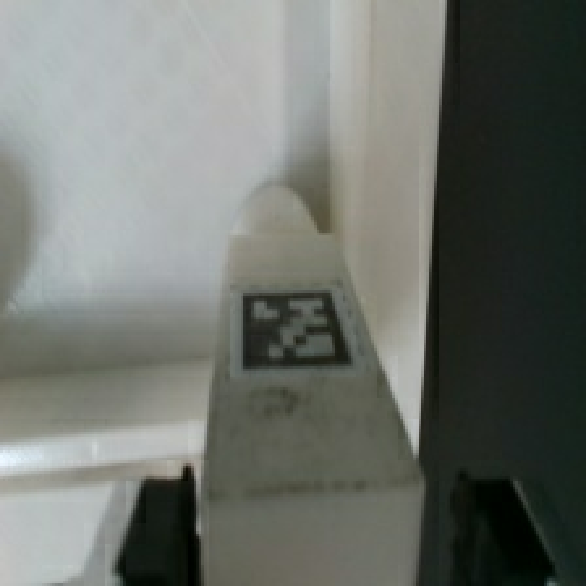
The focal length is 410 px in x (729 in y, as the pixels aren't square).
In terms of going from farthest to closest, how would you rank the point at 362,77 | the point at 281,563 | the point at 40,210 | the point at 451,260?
the point at 451,260 > the point at 40,210 > the point at 362,77 > the point at 281,563

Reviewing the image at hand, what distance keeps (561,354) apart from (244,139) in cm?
13.8

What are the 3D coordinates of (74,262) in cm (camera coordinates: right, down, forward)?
(-7.4, -0.5, 13.8)

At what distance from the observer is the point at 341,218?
0.412 feet

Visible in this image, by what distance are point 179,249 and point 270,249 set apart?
0.045m

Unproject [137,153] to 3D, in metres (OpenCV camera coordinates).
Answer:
(-0.052, -0.024, 0.133)

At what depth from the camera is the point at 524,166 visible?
0.153 meters

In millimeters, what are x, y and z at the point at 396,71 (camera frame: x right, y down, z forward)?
(27, -33, 112)

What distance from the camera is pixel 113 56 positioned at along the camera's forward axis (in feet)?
0.416

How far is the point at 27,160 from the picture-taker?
130mm

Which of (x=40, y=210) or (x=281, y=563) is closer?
(x=281, y=563)

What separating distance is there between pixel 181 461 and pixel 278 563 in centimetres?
7.3

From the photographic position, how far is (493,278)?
160 mm

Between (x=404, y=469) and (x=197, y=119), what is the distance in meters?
0.096

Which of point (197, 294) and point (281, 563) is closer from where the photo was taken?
point (281, 563)

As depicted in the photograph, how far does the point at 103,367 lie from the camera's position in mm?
146

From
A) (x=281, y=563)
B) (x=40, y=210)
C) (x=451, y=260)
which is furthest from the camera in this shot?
(x=451, y=260)

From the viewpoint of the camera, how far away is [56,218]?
134 mm

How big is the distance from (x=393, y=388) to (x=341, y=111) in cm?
5.2

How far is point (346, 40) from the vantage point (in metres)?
0.116

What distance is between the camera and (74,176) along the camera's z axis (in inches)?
5.21

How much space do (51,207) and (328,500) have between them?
11.4 cm

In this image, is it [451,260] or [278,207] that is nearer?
[278,207]
